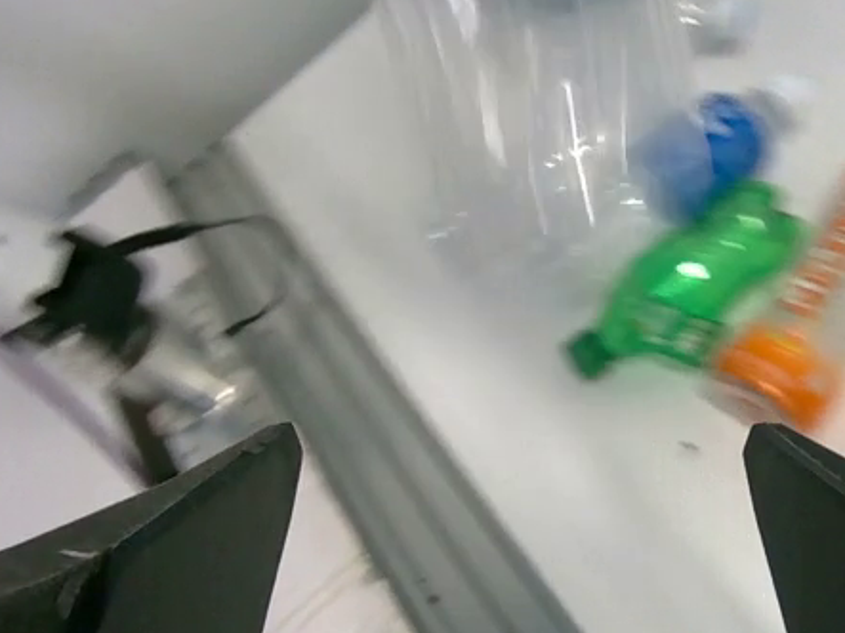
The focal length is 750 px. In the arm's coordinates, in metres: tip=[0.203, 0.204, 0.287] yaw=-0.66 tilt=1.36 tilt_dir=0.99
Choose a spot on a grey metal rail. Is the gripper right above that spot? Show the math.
Grey metal rail: at (407, 511)
Where the gripper would land: (730, 624)
Offset right in the image ≈ -0.199 m
Offset up in the image ≈ 0.080 m
Image right, in the arm's axes = (cos(yaw), sin(yaw)) = (cos(-0.66), sin(-0.66)) = (0.790, -0.613)
Image up, in the arm's axes = (-sin(yaw), cos(yaw)) = (0.613, 0.790)
Move = offset right * image right + offset up * image up = -0.199 * (0.790, -0.613) + 0.080 * (0.613, 0.790) = (-0.108, 0.185) m
Target = tip + move = (0.203, 0.204) + (-0.108, 0.185) = (0.095, 0.389) m
Length of the move = sqrt((-0.108)^2 + 0.185^2) = 0.214 m
Lined up (within 0.02 m)? 0.214 >= 0.02, so no
